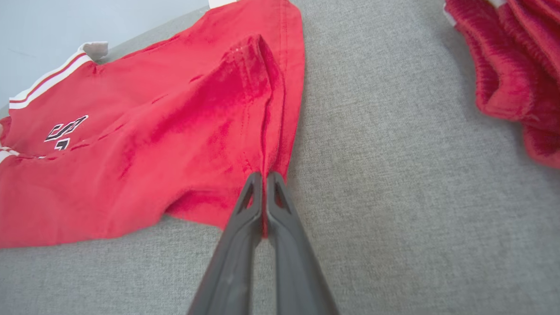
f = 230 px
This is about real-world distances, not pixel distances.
Q: Judging from the image, how far is the point at (525, 57) from the point at (89, 189)?
A: 262 mm
Q: Does the camera see the point at (83, 284) from a shorter distance than the point at (431, 119)? Answer yes or no.
A: no
Q: Determine whether the point at (452, 152) is positioned at a distance of less than 50 mm from the camera. Answer yes or no.
A: no
